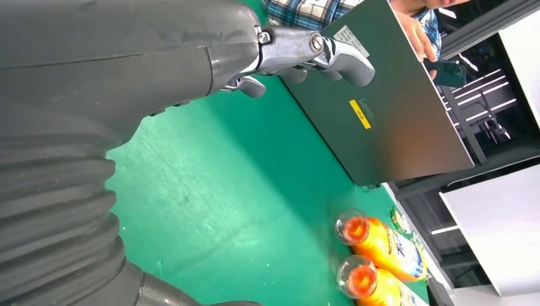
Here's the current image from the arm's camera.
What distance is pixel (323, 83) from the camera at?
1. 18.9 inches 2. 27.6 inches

1.

